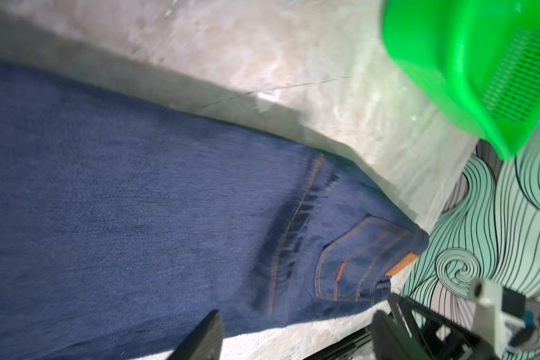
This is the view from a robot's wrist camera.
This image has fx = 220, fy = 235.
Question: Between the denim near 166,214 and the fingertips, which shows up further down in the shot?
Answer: the fingertips

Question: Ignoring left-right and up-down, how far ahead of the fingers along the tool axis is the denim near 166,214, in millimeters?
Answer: ~78 millimeters

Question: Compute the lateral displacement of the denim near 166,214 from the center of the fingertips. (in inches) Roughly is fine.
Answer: left: 4 inches

